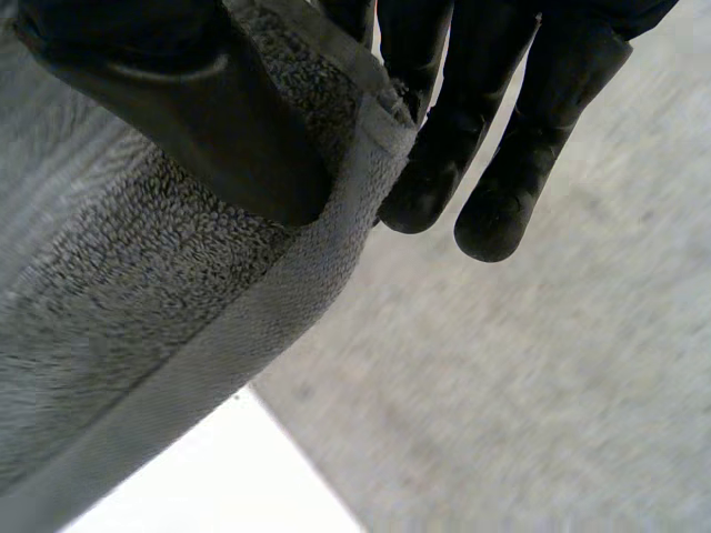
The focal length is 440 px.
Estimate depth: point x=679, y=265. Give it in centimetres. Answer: about 54.1 centimetres
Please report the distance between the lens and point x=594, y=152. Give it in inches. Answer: about 22.9 inches
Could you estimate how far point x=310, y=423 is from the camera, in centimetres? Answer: about 69.3 centimetres
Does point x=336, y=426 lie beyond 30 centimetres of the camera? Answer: yep
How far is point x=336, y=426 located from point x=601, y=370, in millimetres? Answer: about 384 millimetres
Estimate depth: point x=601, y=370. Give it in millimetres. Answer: about 562 millimetres
